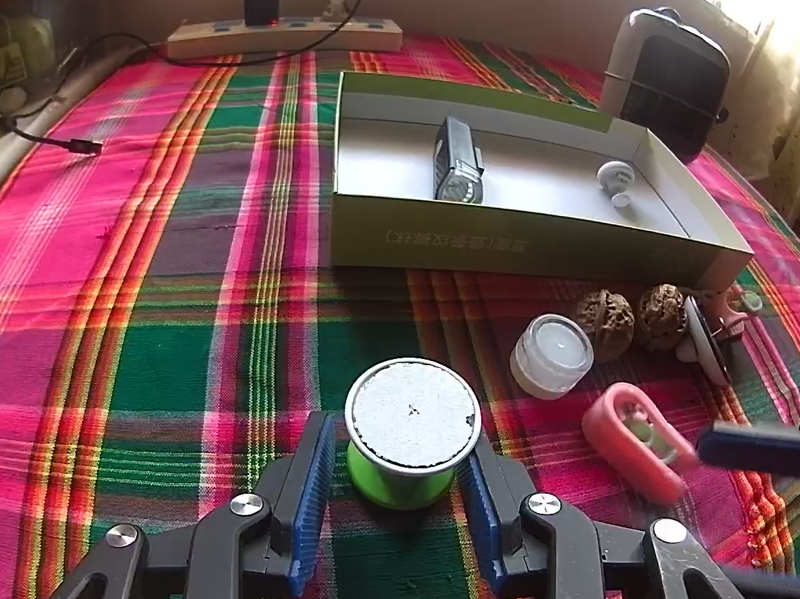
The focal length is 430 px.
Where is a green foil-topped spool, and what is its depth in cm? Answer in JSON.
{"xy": [412, 413], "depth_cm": 10.2}
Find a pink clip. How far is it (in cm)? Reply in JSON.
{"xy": [630, 456], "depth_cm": 11.8}
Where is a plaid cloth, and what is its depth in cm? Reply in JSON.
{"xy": [137, 329], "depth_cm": 14.1}
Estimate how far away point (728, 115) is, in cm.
56.5
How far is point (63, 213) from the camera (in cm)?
17.8
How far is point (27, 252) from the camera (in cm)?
15.7
